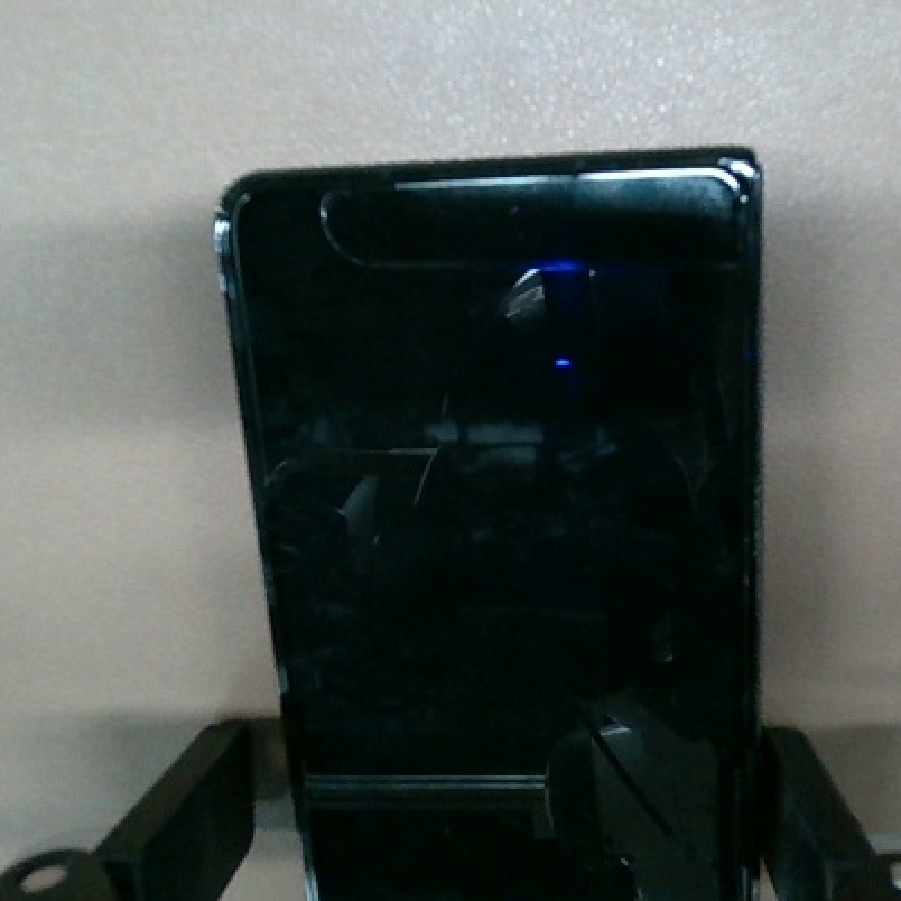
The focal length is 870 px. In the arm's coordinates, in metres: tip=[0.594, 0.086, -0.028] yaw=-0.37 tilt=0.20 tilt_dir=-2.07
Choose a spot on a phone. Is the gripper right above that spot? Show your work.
Phone: at (496, 359)
Spot straight below the gripper: (506, 748)
Gap right in the image ≈ 0.005 m
Gap up in the image ≈ 0.082 m
Image right, in the arm's axes = (cos(yaw), sin(yaw)) = (cos(-0.37), sin(-0.37)) = (0.932, -0.362)
Image up, in the arm's axes = (-sin(yaw), cos(yaw)) = (0.362, 0.932)
Move = gap right · image right + gap up · image up = 0.005 · (0.932, -0.362) + 0.082 · (0.362, 0.932) = (0.034, 0.075) m
Goal = tip + move = (0.594, 0.086) + (0.034, 0.075) = (0.628, 0.161) m
Distance to move = √(0.034² + 0.075²) = 0.082 m
Lined up (within 0.02 m)? 0.082 ≥ 0.02, so no
